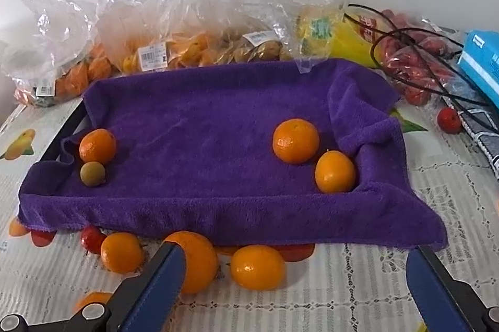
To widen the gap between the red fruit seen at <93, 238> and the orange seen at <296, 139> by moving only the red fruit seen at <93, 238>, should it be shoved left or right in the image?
left
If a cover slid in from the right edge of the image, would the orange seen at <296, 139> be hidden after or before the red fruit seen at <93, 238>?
before
